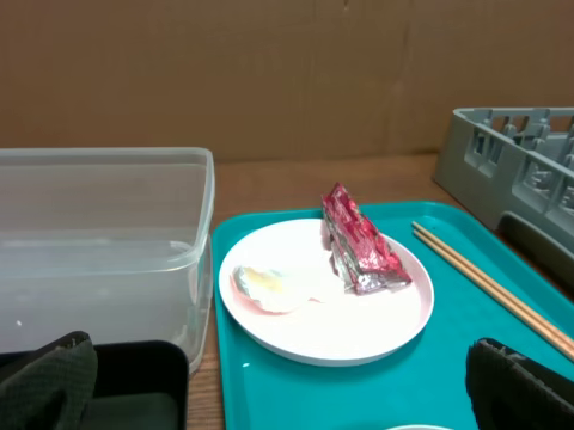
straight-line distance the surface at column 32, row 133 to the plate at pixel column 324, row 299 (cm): 47.4
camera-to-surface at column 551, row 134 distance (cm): 59.4
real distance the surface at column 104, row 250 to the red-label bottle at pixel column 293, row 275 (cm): Not visible
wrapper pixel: column 364, row 245
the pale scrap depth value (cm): 29.6
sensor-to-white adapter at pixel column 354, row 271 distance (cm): Not in the image
